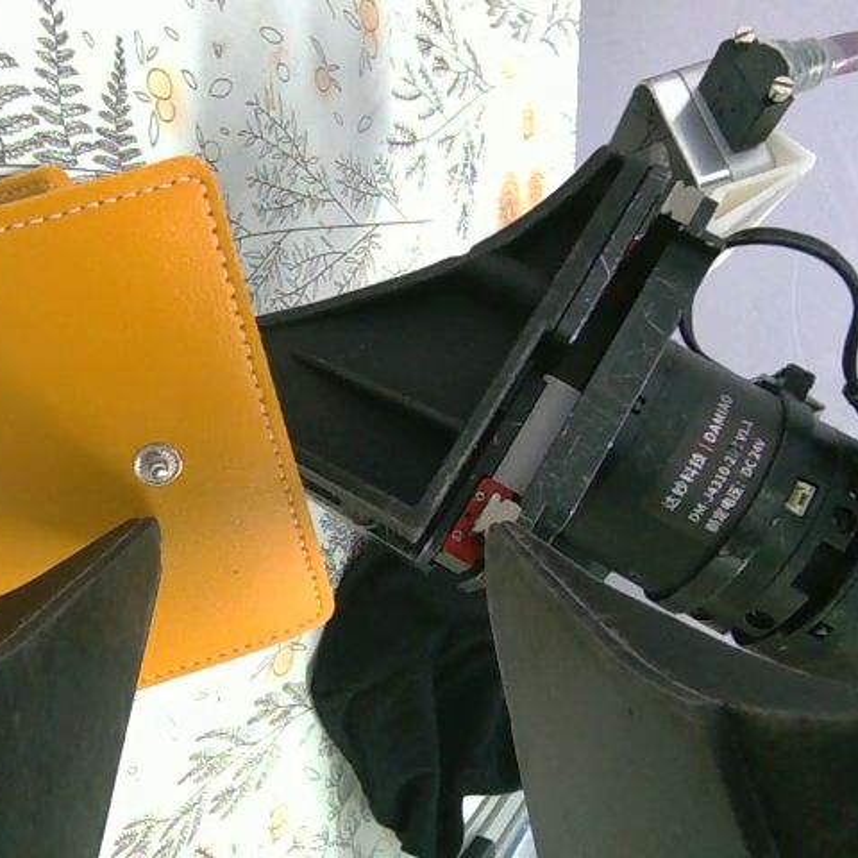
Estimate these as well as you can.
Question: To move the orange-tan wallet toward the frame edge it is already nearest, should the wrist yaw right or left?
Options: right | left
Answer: right

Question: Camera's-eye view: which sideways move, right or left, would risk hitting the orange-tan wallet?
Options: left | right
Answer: left

